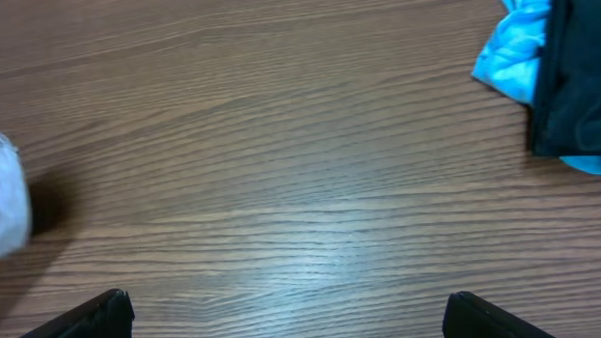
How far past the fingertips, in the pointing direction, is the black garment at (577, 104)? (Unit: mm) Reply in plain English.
The along-axis distance from the fingertips to the black garment at (577, 104) works out to 167 mm.
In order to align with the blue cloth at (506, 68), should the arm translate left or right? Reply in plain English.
To line up with the blue cloth at (506, 68), the gripper must shift right.
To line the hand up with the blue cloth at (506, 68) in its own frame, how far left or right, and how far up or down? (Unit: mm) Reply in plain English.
Aligning the claw with the blue cloth at (506, 68) in the gripper's own frame takes 191 mm right and 42 mm up.
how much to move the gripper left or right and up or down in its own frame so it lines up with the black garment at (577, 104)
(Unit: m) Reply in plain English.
Aligning the claw with the black garment at (577, 104) in gripper coordinates takes 0.203 m right and 0.026 m up.
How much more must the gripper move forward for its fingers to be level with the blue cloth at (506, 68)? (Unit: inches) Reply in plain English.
Counting only the direction the gripper points, the blue cloth at (506, 68) is ahead of the jaw tips by 9.5 in.
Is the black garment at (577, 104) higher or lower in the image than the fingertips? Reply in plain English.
The black garment at (577, 104) is higher in the image.
